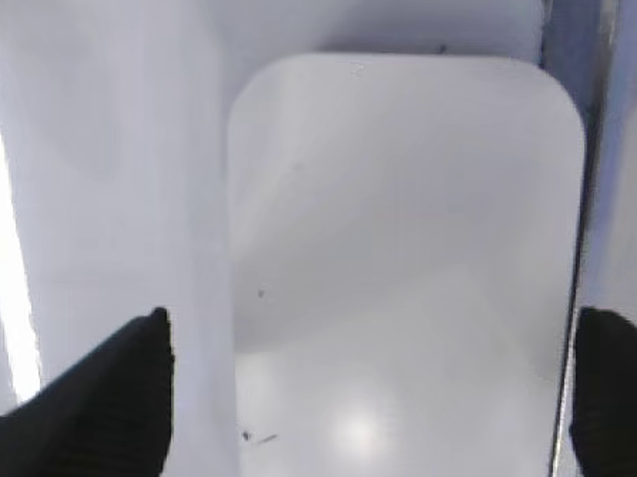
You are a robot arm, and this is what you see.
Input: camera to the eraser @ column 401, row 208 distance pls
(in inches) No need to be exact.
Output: 5
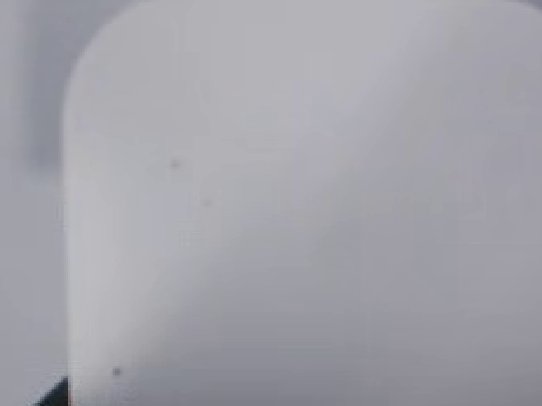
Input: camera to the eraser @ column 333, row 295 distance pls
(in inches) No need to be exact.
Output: 4
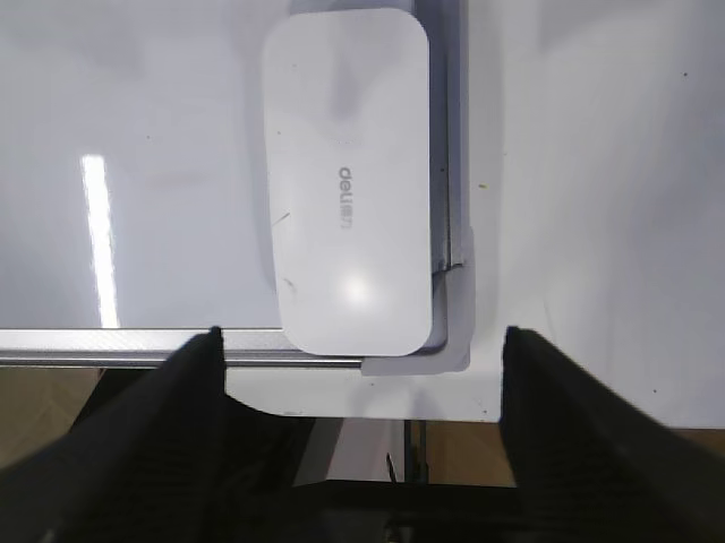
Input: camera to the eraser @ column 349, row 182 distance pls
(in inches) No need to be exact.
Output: 8
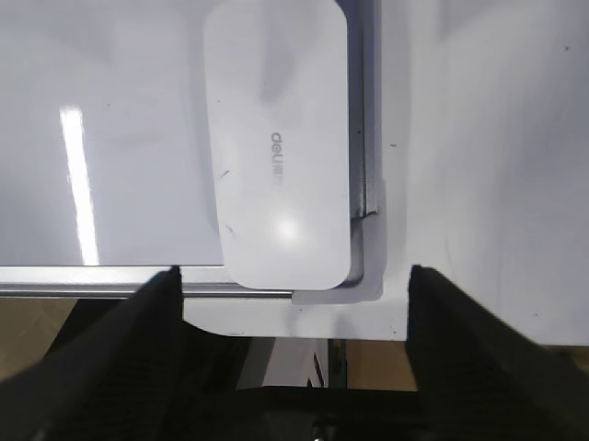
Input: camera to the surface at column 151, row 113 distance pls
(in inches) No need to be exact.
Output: 9
